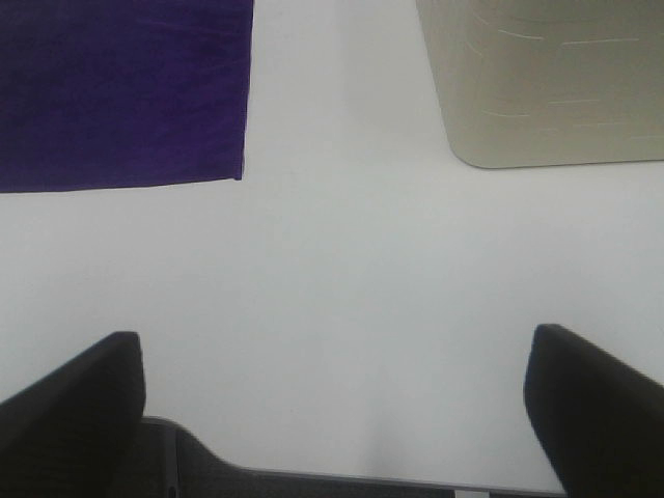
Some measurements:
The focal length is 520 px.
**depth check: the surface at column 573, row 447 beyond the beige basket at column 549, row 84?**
No.

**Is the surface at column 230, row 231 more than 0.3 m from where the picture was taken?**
Yes.

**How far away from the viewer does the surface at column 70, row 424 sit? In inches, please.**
3.5 in.

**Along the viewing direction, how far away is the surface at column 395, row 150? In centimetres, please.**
43.6 cm.

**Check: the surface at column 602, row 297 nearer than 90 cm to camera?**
Yes.

